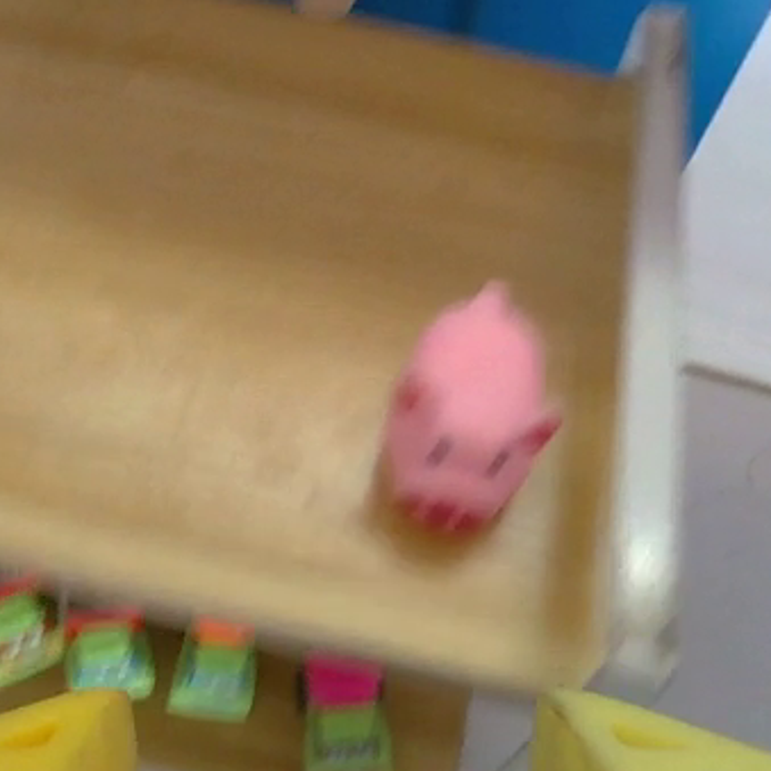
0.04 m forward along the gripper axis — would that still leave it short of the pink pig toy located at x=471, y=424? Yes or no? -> yes
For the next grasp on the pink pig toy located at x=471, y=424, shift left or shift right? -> That's right.
